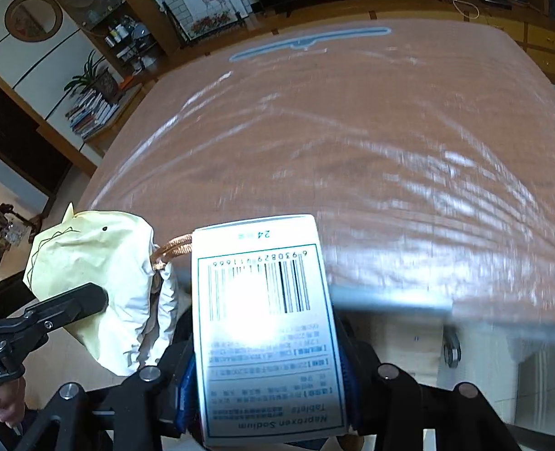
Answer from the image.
The depth of the spot at pixel <338, 278> is 17.5 centimeters.
Of the spot at pixel <83, 127> and the spot at pixel <73, 187>, the one in front from the camera's view is the spot at pixel <83, 127>.
The distance from the spot at pixel <73, 187> to the spot at pixel <99, 377> is 231.8 centimeters.
Going straight from the spot at pixel <223, 358> to the spot at pixel <328, 141> covers 21.1 centimeters.
The spot at pixel <338, 278> and the spot at pixel <152, 311> sit about 11.5 centimeters from each other.
Of the spot at pixel <152, 311> and the spot at pixel <223, 358>, the camera is closer to the spot at pixel <223, 358>.
From where the picture was taken, the spot at pixel <328, 141> is about 24.1 centimeters away.
Looking through the camera, the spot at pixel <99, 377> is about 110.9 centimeters away.
